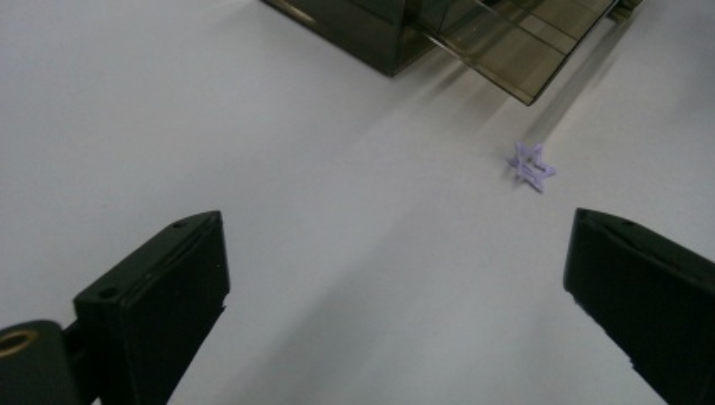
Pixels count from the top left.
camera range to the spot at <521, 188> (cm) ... 19.3
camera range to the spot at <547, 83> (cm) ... 17.7
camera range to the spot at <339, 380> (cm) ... 13.5
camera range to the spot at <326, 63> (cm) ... 23.9
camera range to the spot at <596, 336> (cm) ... 15.1
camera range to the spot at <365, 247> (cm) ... 16.7
